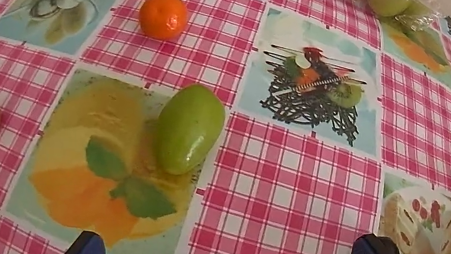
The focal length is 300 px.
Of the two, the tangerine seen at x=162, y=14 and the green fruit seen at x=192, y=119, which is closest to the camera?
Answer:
green fruit
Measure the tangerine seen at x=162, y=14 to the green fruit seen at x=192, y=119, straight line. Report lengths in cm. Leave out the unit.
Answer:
9.1
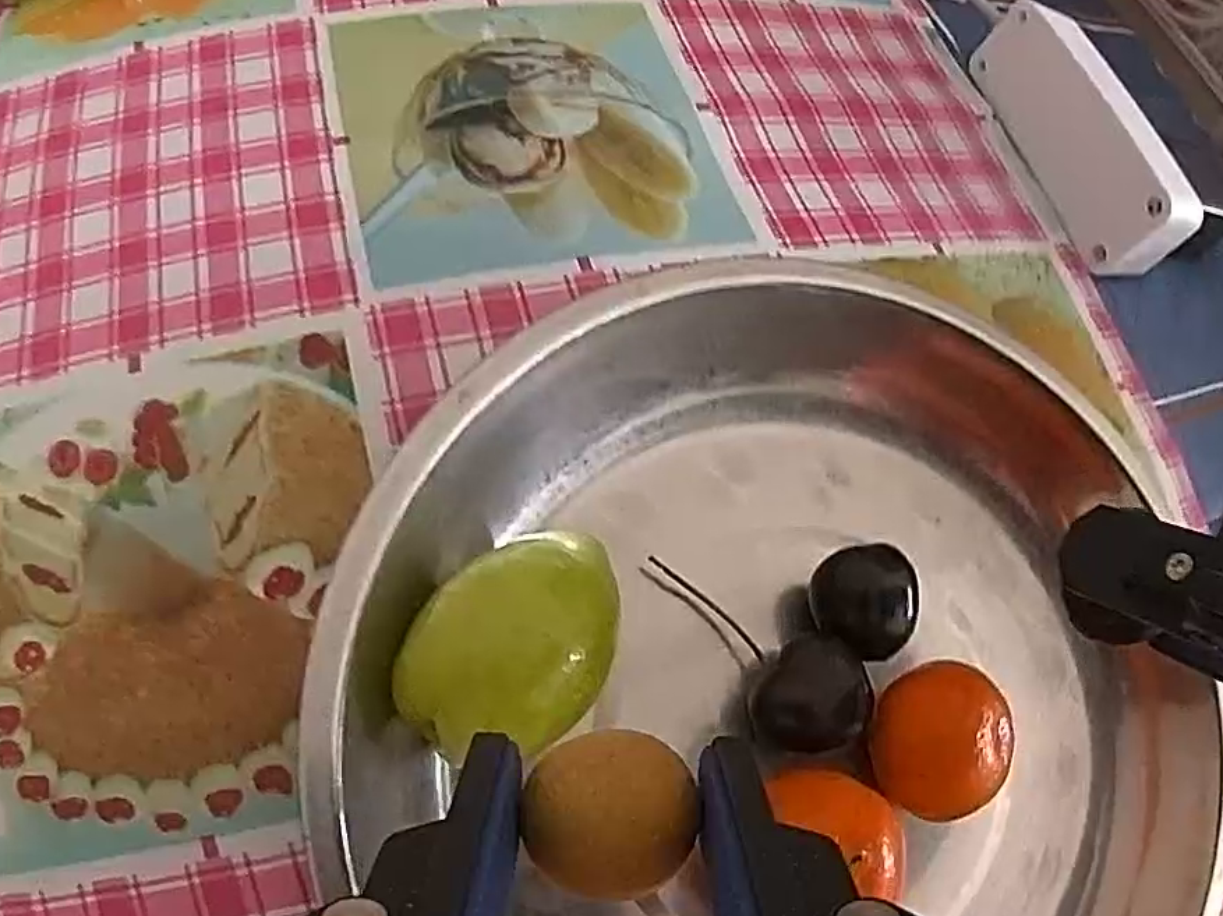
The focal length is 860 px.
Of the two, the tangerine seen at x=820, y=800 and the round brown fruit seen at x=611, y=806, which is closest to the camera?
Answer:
round brown fruit
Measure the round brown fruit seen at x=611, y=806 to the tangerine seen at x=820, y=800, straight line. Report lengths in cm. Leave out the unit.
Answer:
6.9
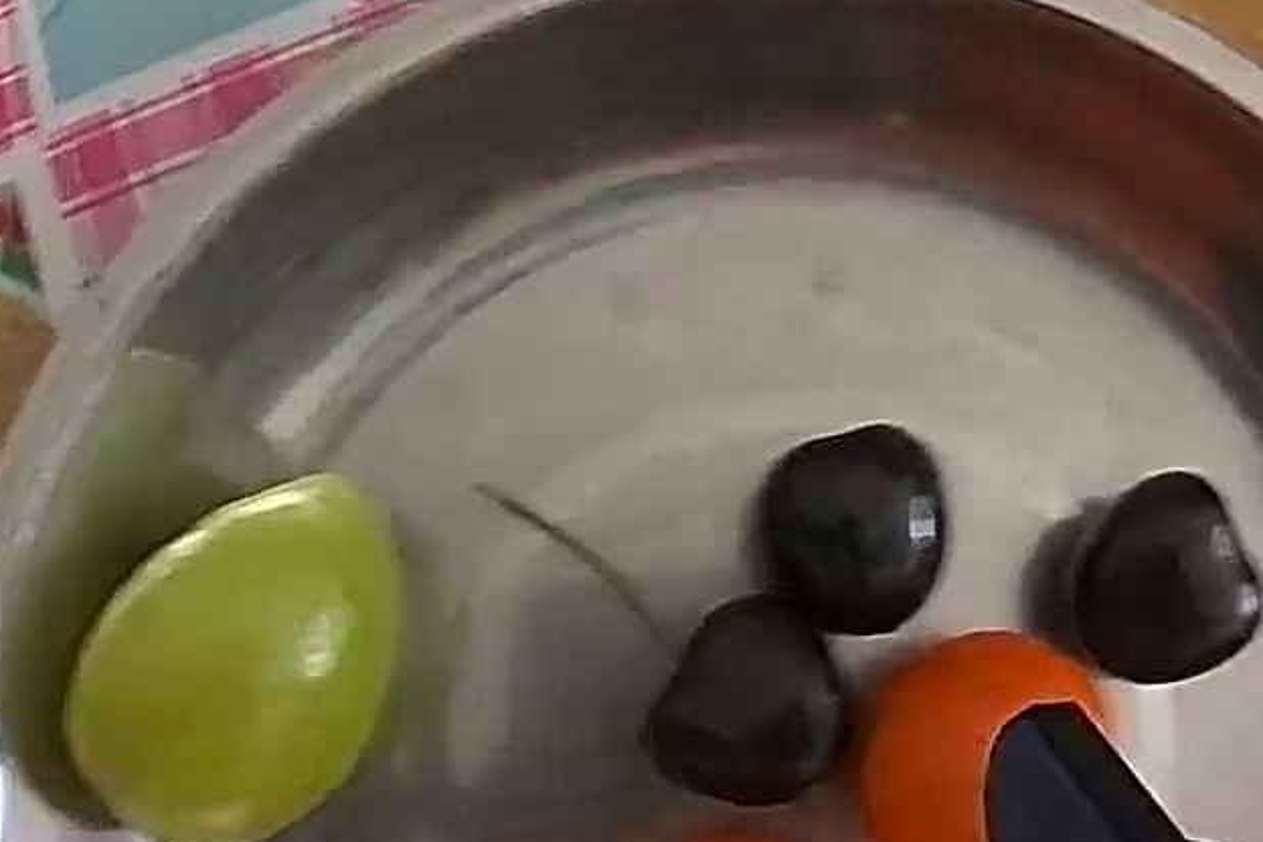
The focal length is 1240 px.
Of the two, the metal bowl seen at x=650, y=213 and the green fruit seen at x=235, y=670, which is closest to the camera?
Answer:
green fruit
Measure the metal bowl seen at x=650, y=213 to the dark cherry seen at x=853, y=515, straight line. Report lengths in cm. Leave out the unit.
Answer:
5.7
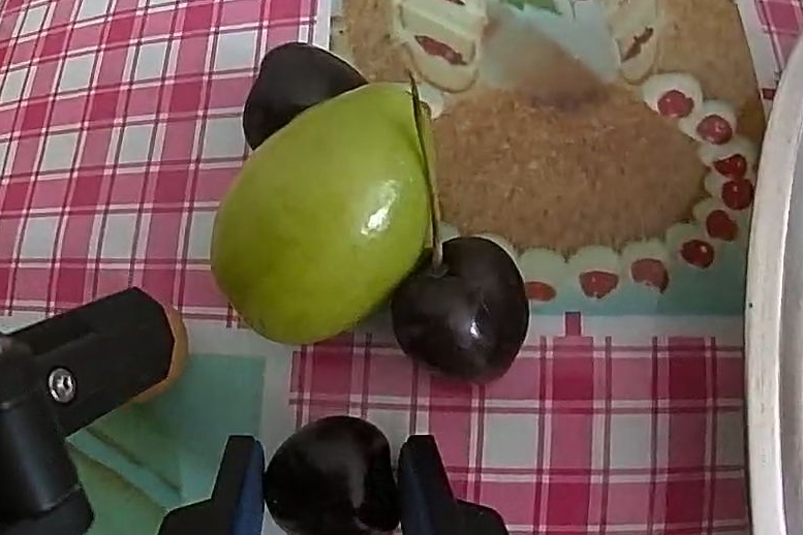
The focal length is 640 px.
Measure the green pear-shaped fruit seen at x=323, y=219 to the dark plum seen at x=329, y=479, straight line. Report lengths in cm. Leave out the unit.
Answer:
4.6
